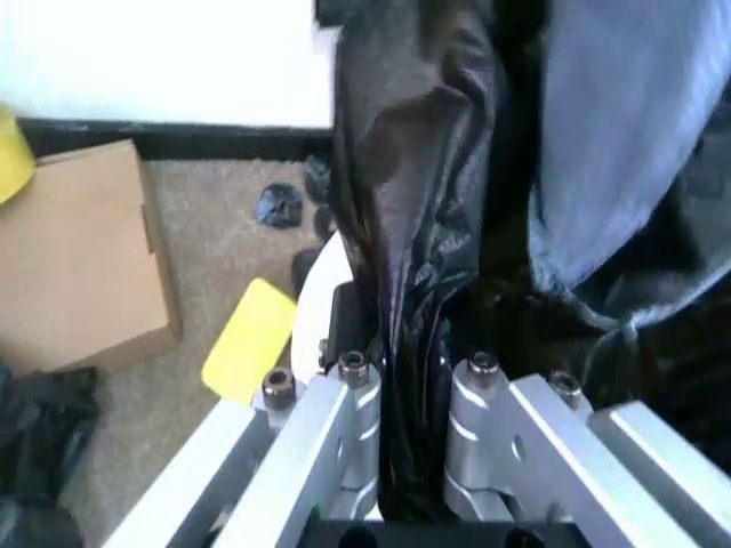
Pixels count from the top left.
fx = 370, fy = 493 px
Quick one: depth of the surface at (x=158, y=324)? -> 38.4 cm.
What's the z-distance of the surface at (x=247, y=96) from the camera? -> Maybe 43.7 cm.
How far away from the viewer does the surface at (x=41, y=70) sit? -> 37.1 cm.
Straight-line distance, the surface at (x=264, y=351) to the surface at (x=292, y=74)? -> I'd say 24.0 cm.
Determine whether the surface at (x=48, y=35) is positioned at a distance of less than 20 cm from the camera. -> no
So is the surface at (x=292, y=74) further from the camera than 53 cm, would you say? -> no
